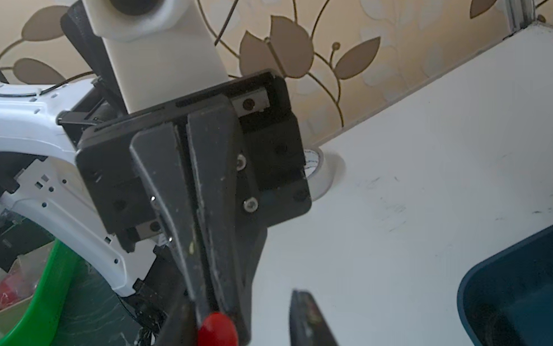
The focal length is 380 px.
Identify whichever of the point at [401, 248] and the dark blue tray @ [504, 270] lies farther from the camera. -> the point at [401, 248]
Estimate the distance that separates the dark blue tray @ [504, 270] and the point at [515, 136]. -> 246 millimetres
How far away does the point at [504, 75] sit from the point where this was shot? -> 681 millimetres
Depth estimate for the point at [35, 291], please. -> 706 millimetres
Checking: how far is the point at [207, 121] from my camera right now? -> 163 millimetres
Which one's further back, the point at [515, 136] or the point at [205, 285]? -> the point at [515, 136]
